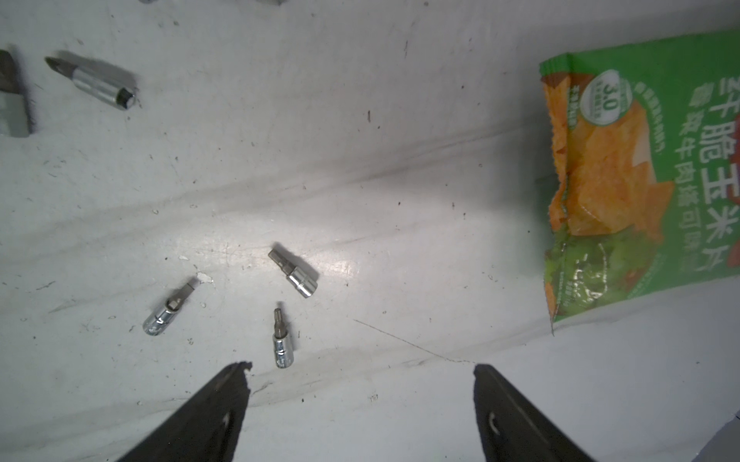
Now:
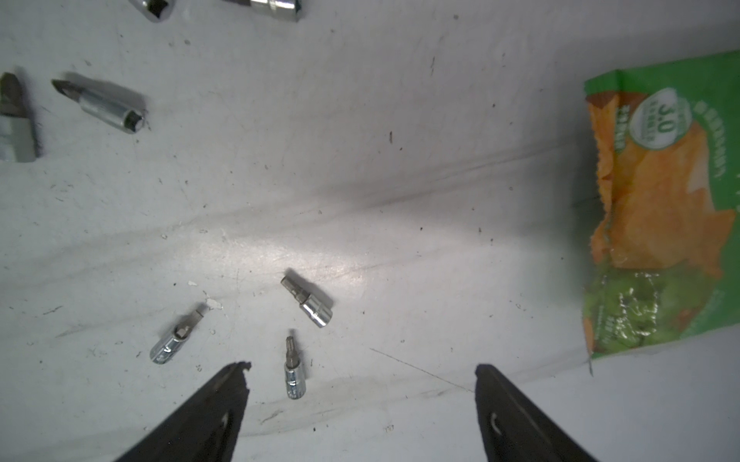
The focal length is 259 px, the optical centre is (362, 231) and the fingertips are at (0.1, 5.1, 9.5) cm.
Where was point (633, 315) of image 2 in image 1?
[588, 278]
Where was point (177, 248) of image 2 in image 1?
[168, 222]
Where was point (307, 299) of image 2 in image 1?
[293, 271]
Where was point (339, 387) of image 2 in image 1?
[326, 358]
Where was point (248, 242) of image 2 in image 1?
[236, 217]
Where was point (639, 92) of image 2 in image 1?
[587, 74]
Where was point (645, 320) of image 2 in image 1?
[598, 282]
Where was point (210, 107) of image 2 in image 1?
[198, 85]
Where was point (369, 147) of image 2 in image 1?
[349, 125]
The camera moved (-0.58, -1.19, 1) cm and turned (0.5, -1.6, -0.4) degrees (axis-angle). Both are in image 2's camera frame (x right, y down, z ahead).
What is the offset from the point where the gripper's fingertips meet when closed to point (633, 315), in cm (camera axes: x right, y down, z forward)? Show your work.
In image 1: (588, 278)
Lens distortion: small
Without the rotation = (588, 278) rotated by (-0.5, 1.6, 0.4) degrees = (601, 283)
Shift in x = 601 - 633 = -32 px
Pixels from centre = 601 - 362 = 239 px
Depth = (focal length * move right - pixels from centre * move ahead) / shift = (259 * (-0.58) - 239 * 1) / (-32) = (-150.22 - 239) / (-32) = -389.22 / (-32) = 12.2 cm
Right of the camera ≈ 12.8 cm
Down from the camera ≈ 3.7 cm
Offset = (right, down, depth) - fingertips = (12.8, 3.7, 12.2) - (0.1, 5.1, 9.5) = (12.7, -1.4, 2.7) cm
If I closed now, would that point be between the fingertips? no
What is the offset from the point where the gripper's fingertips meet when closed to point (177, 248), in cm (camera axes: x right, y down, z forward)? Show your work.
In image 1: (168, 222)
Lens distortion: small, but non-square pixels can throw off triangulation
Estimated depth ≈ 13.5 cm
Right of the camera = (x - centre x) * depth / focal length = (177 - 362) * 13.5 / 259 = -9.6 cm
Down from the camera = (y - centre y) * depth / focal length = (248 - 231) * 13.5 / 259 = 0.9 cm
Offset = (right, down, depth) - fingertips = (-9.6, 0.9, 13.5) - (0.1, 5.1, 9.5) = (-9.7, -4.2, 4.0) cm
If I closed now, would that point be between the fingertips? no
